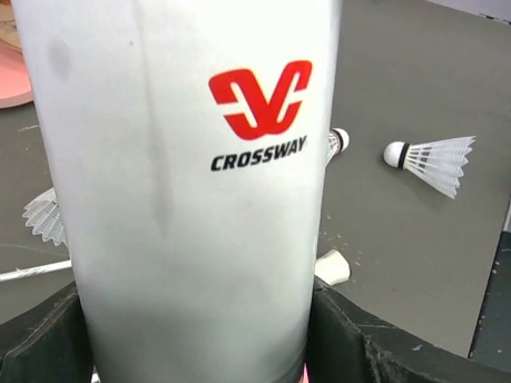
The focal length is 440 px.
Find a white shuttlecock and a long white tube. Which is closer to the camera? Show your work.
White shuttlecock: pixel (434, 163), depth ≈ 43.2 cm
Long white tube: pixel (183, 76), depth ≈ 7.2 cm
Comparison: 7.2 < 43.2
Closer to the camera: long white tube
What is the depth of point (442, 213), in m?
0.44
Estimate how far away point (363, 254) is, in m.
0.42
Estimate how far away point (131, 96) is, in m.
0.07
